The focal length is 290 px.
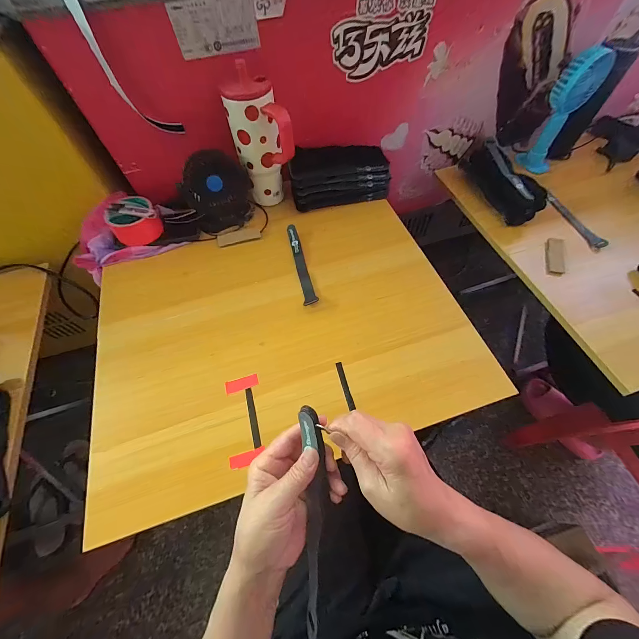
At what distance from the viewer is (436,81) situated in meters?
0.595

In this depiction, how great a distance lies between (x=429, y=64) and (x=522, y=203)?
0.327 metres

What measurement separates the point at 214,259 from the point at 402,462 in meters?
0.495

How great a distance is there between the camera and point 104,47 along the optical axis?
0.411m

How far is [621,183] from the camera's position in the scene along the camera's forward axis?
0.698 m

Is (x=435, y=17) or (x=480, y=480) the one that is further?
(x=480, y=480)

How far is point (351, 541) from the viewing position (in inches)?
16.29

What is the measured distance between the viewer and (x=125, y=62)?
0.435 metres

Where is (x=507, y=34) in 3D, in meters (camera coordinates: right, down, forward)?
(0.355, -0.539, 0.551)

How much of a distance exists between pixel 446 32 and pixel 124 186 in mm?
686

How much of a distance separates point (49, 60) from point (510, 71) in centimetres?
83.3

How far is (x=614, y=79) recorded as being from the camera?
0.573 m

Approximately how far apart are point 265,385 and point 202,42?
0.544 meters

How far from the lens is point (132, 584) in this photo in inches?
30.28

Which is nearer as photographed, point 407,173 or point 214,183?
point 214,183

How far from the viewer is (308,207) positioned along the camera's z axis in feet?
2.034

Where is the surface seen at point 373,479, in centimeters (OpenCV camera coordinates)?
(4.7, 13.8, 25.1)

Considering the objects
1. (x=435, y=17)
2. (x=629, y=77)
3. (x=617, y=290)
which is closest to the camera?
(x=435, y=17)

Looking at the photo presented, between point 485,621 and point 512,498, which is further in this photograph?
point 512,498

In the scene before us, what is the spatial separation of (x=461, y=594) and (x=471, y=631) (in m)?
0.031

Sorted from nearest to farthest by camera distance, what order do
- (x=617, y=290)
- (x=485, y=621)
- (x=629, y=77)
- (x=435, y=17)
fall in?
1. (x=485, y=621)
2. (x=435, y=17)
3. (x=617, y=290)
4. (x=629, y=77)

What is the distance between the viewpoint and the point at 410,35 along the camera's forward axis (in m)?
0.514

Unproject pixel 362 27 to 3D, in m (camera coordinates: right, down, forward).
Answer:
(0.072, -0.490, 0.488)
